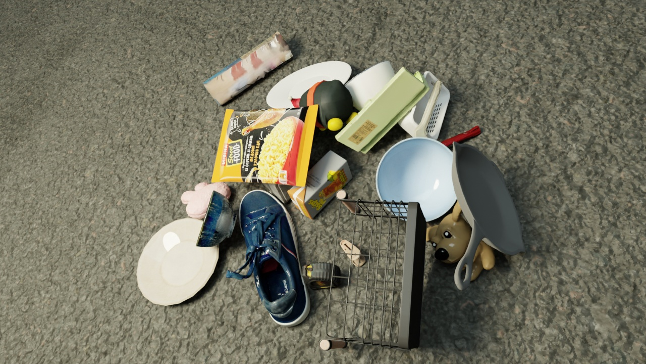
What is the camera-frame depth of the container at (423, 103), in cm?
93.4
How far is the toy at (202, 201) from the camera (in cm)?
100.7
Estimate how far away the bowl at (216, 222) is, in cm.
90.9
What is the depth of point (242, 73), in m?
1.12
